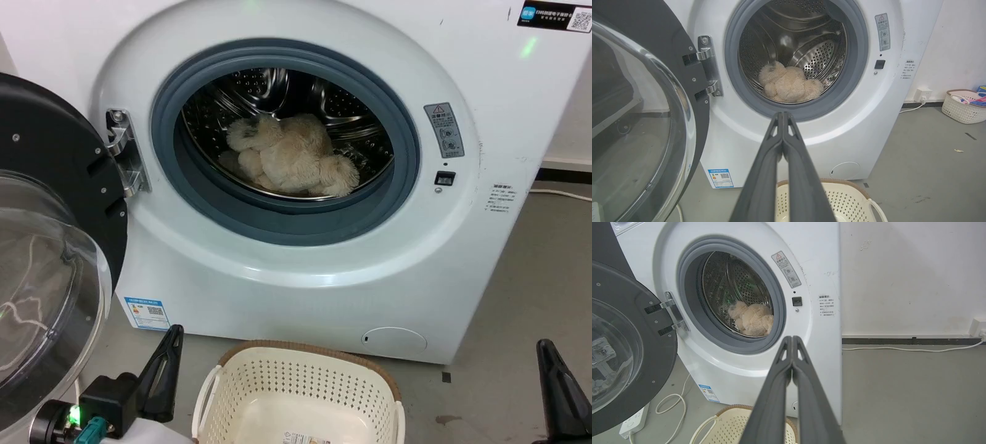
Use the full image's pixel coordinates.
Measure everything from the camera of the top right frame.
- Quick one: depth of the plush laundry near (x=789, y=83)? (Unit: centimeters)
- The camera is 48.4 centimeters from the plush laundry near (x=789, y=83).
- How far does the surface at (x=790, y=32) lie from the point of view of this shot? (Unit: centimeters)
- It's 43.9 centimeters away.
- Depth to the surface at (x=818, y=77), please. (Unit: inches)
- 19.7 inches, roughly.
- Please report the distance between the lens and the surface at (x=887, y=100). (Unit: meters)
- About 0.406 meters.
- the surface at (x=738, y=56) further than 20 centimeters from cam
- yep
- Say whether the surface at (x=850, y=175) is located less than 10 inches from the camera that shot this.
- nope
